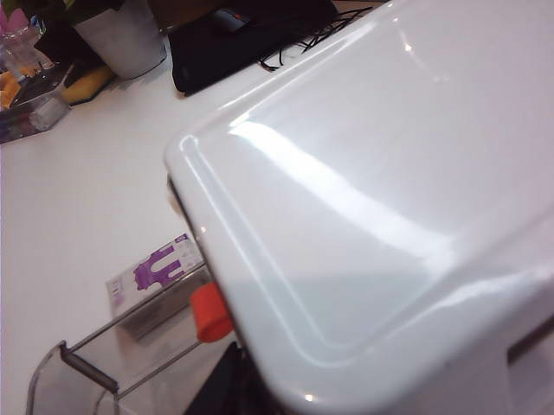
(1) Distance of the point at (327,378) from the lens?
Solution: Approx. 6.5 cm.
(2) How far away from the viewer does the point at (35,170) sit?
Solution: Approx. 64.6 cm.
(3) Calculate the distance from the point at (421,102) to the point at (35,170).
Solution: Approx. 69.4 cm.
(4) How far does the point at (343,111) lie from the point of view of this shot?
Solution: Approx. 12.0 cm.
